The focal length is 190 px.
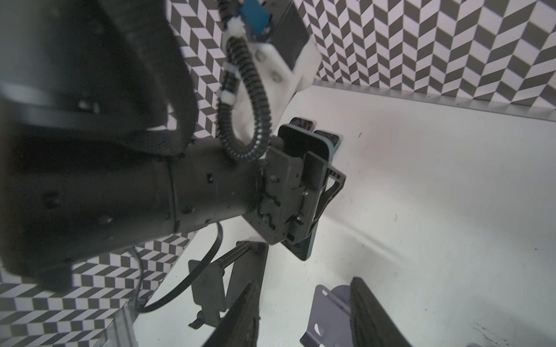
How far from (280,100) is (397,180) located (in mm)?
270

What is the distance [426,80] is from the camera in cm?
35.5

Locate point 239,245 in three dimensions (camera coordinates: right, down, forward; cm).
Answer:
(-10.2, 11.0, 35.2)

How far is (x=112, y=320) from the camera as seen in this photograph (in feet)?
1.528

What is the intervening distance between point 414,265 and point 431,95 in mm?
297

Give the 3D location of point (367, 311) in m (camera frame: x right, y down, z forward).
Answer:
(0.026, 0.045, 0.071)

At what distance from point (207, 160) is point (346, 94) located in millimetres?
430

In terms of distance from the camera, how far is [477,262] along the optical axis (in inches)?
9.60

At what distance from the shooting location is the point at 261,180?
0.140 meters

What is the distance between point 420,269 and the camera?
0.867ft

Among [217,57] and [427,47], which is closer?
[427,47]

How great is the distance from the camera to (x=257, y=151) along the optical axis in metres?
0.110

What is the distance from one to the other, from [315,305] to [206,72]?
0.455 m

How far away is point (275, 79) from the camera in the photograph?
0.419 ft

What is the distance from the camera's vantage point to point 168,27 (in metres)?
0.055

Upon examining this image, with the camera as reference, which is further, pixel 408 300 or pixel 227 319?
pixel 408 300
